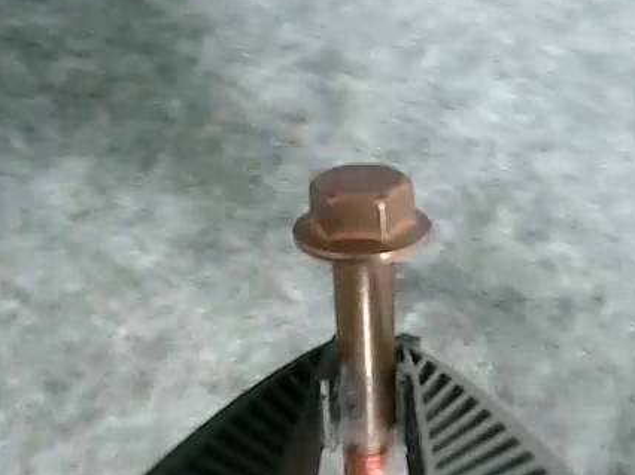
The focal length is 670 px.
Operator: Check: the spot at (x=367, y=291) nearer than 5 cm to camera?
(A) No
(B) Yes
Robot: (A)
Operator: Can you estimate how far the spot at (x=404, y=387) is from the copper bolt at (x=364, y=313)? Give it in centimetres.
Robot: 1.6 cm.
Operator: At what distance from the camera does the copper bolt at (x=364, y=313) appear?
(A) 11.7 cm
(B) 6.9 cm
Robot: (A)
